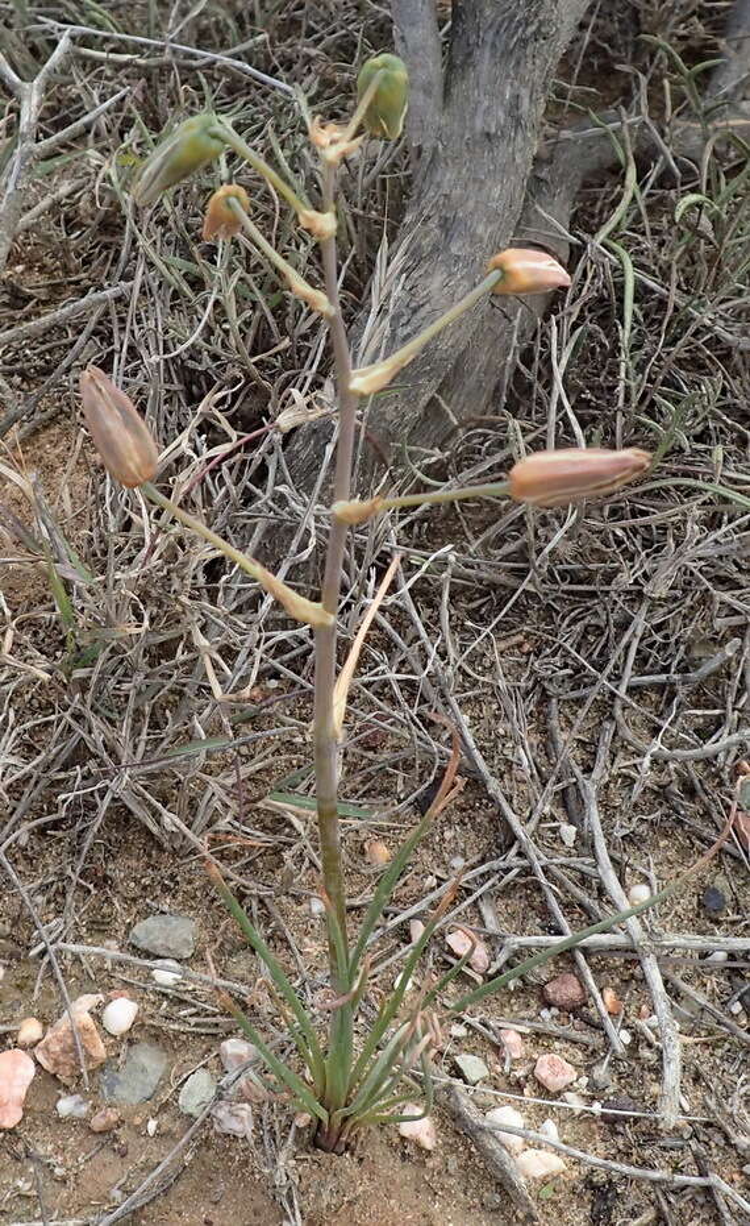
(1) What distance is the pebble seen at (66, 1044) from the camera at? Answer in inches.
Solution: 14.2 in.
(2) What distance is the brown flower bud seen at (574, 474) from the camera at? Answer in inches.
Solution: 10.4 in.
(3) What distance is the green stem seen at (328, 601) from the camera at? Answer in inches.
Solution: 11.3 in.
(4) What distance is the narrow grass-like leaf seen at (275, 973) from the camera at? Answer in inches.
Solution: 12.4 in.
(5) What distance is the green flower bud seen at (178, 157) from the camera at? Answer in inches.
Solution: 10.7 in.
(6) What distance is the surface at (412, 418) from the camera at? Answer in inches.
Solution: 17.8 in.
